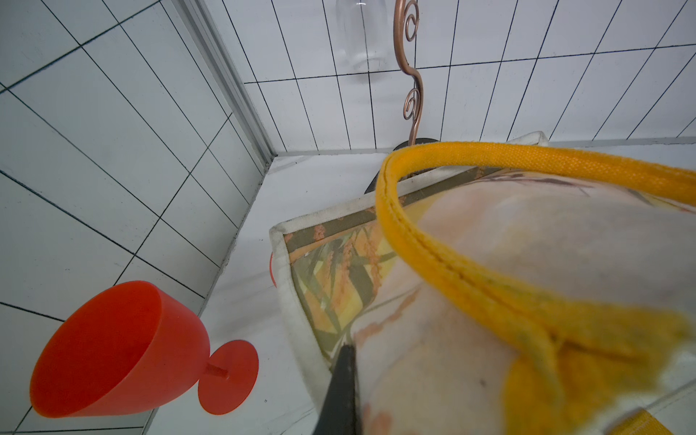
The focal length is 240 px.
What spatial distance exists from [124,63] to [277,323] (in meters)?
0.351

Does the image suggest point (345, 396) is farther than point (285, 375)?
No

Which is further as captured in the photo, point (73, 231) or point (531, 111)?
point (531, 111)

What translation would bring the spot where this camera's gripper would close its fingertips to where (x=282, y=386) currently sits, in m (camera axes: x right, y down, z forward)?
(-0.089, 0.129, 0.184)

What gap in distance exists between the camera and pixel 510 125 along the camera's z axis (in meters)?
0.454

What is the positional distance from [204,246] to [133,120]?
0.620 feet

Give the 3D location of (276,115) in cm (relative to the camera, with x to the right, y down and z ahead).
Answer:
(-16.9, -19.6, 49.2)

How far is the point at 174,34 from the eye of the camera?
35.1cm

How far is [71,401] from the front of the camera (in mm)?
168

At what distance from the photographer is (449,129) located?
47.2 cm

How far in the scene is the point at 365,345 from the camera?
76 mm

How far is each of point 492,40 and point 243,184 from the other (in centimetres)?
48.8

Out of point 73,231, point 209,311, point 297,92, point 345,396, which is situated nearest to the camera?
point 345,396

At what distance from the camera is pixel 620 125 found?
43.0cm

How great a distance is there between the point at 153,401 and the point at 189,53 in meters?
0.429

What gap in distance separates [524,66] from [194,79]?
0.518 metres

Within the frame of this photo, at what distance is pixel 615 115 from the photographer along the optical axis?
0.419 meters

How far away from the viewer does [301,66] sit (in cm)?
41.9

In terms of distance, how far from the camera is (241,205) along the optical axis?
49.1 cm

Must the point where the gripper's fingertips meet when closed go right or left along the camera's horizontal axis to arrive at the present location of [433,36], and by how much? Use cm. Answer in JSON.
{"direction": "right", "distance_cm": 10.9}

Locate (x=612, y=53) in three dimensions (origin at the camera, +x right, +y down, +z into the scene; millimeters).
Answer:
(368, -228, 356)

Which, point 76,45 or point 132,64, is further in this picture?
point 132,64

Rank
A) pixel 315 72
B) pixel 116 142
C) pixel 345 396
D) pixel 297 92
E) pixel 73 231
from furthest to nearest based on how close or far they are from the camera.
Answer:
pixel 297 92 → pixel 315 72 → pixel 116 142 → pixel 73 231 → pixel 345 396

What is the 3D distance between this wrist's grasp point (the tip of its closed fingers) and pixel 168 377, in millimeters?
175

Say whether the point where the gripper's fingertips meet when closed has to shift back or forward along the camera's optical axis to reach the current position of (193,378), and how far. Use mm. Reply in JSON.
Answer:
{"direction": "forward", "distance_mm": 113}

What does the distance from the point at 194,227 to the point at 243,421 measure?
0.871 feet

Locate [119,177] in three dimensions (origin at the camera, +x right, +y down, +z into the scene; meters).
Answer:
(-0.283, -0.046, 0.286)
